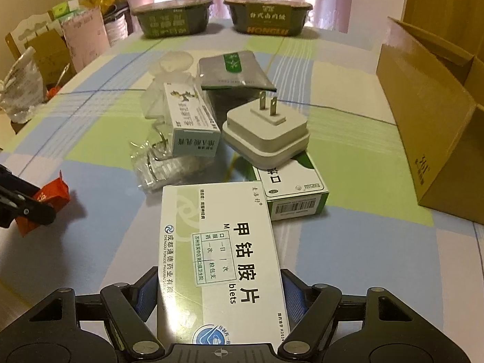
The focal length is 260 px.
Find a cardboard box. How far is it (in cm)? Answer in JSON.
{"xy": [220, 289], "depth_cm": 12.1}
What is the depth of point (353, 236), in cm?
19.9
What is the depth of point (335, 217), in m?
0.212
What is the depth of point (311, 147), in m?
0.266
